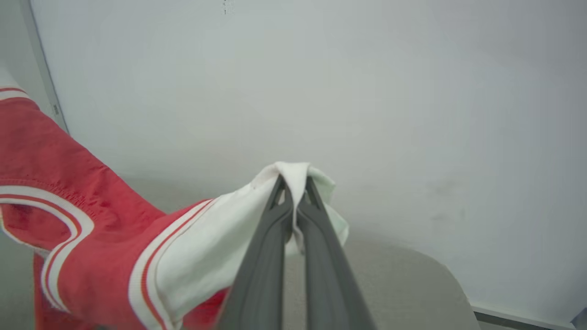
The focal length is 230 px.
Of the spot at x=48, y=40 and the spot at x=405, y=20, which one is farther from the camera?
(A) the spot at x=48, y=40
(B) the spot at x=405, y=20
(A) the spot at x=48, y=40
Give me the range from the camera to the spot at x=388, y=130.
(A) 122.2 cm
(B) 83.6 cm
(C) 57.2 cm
(C) 57.2 cm
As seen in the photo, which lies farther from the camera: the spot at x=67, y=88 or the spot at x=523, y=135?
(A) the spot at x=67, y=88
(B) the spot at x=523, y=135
(A) the spot at x=67, y=88
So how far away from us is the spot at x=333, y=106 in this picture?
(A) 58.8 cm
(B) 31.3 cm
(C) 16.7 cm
(A) 58.8 cm
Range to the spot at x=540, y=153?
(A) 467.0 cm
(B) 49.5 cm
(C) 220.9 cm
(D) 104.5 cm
(B) 49.5 cm
